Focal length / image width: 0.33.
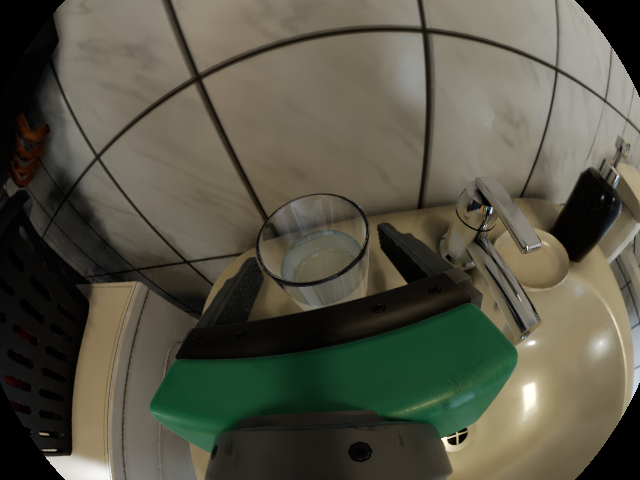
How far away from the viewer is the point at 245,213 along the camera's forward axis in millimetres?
257

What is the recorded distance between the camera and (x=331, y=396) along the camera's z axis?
39mm

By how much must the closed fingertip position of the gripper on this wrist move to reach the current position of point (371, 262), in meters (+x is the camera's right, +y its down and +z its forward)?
(0.057, 0.013, 0.036)

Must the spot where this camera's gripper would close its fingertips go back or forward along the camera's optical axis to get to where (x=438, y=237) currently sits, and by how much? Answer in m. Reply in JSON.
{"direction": "forward", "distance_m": 0.035}

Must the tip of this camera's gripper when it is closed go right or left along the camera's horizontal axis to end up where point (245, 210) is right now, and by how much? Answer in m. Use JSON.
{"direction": "left", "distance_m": 0.092}

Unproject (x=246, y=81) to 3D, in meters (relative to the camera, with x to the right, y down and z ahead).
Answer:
(-0.062, -0.135, 0.136)

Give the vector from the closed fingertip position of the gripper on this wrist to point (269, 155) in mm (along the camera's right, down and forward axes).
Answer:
(-49, -96, 11)

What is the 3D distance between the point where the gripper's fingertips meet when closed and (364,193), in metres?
0.099

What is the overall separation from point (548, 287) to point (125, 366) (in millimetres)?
479

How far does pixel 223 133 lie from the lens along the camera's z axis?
174 mm

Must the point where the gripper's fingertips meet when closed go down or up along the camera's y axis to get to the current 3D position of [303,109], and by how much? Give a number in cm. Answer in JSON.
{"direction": "up", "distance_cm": 12.7}

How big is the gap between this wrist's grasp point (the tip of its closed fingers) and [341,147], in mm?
105

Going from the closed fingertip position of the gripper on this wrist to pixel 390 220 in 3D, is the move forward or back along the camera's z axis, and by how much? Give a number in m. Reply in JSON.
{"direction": "forward", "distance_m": 0.067}

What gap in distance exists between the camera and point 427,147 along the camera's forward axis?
189 mm

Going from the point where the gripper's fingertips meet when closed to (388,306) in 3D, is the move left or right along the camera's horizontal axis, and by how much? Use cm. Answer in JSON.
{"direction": "right", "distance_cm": 2.4}

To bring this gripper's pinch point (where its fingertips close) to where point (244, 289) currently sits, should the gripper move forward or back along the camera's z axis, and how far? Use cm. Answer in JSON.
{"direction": "back", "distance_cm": 4.1}

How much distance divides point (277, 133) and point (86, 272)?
0.866 metres

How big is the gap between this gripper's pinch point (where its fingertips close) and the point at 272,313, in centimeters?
8.4

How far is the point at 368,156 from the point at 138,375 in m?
0.373

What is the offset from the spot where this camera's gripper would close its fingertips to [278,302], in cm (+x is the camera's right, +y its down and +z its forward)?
(-4.2, 5.5, 2.9)
